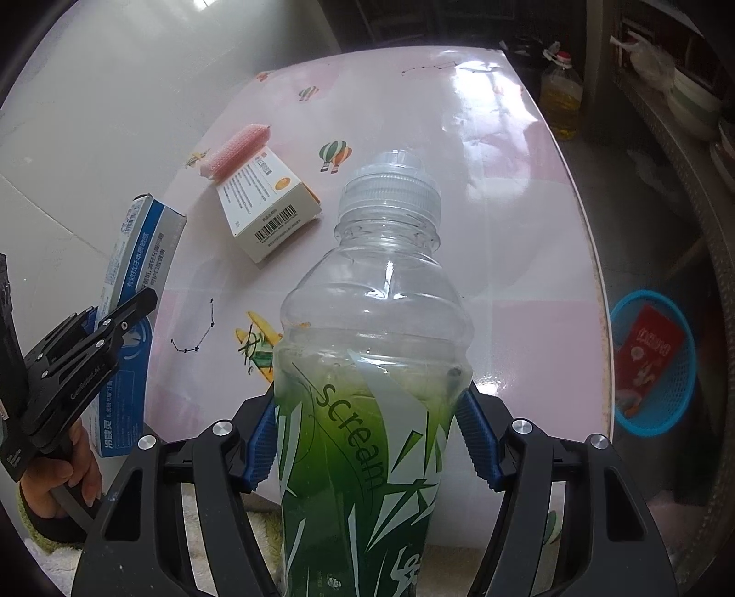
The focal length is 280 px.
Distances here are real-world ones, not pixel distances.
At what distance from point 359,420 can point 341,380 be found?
0.50 inches

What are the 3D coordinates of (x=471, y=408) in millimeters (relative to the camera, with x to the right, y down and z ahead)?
(34, 37, 90)

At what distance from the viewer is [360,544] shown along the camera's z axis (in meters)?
0.065

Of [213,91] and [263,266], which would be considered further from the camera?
[213,91]

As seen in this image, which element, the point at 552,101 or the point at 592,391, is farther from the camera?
the point at 552,101

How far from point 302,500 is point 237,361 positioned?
0.182 metres

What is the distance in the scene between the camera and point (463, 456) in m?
0.152

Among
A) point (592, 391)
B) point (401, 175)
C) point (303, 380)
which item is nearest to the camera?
point (303, 380)

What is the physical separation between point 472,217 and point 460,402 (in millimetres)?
161

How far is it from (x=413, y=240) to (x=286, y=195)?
168 mm

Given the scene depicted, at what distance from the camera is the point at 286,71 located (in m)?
0.499

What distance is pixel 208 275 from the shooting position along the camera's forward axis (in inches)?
10.91

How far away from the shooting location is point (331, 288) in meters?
0.090

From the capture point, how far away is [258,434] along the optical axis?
0.249 ft

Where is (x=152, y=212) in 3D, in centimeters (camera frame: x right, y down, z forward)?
(-17.2, -7.0, 16.1)

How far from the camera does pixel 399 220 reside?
0.340 ft

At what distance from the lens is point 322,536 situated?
6.7 centimetres

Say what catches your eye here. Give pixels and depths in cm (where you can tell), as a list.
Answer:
- oil bottle (561, 101): 64.7 cm
- clear plastic bottle (372, 368)
- blue basket (657, 363)
